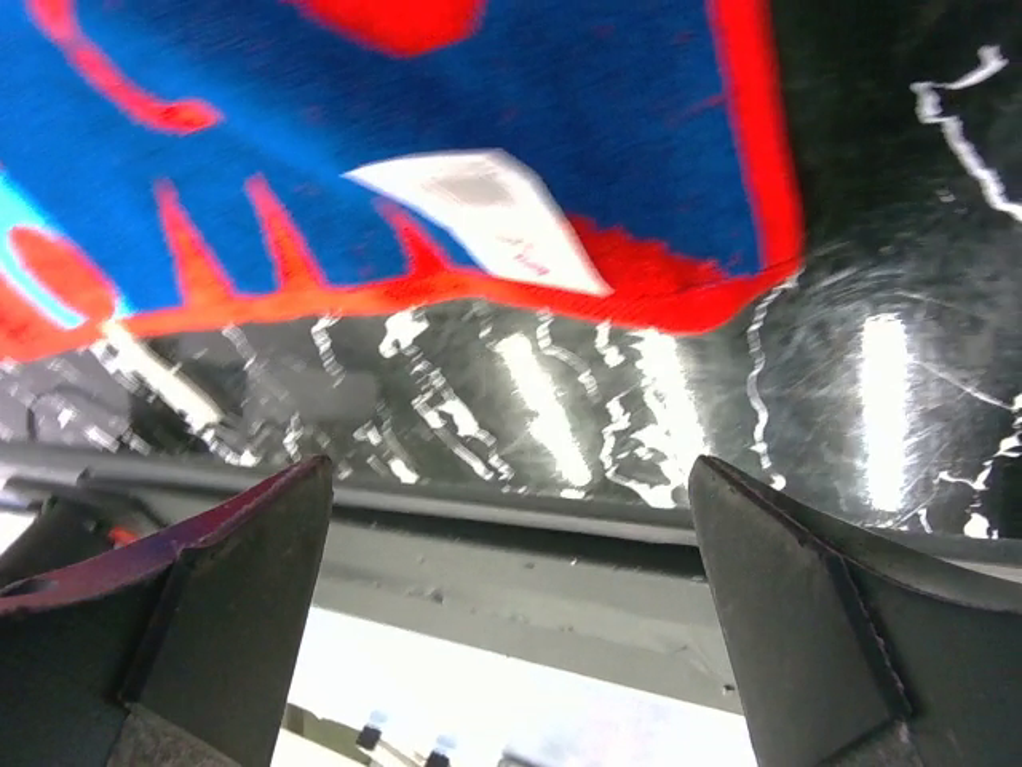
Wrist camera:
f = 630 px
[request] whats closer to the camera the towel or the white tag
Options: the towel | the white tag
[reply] the white tag
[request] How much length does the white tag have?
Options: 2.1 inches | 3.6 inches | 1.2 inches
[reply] 2.1 inches
